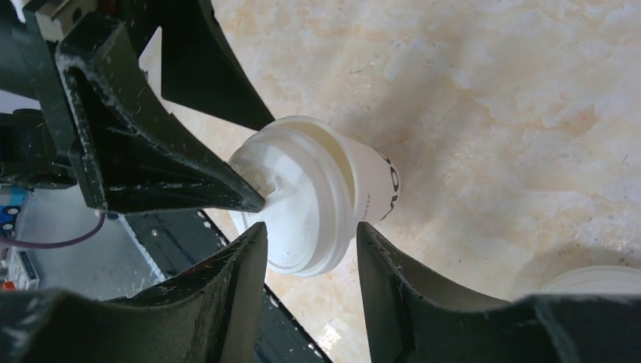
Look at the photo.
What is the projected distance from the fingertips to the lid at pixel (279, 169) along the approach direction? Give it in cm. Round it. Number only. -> 4
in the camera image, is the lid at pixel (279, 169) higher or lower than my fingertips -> Higher
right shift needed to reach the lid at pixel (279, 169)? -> No
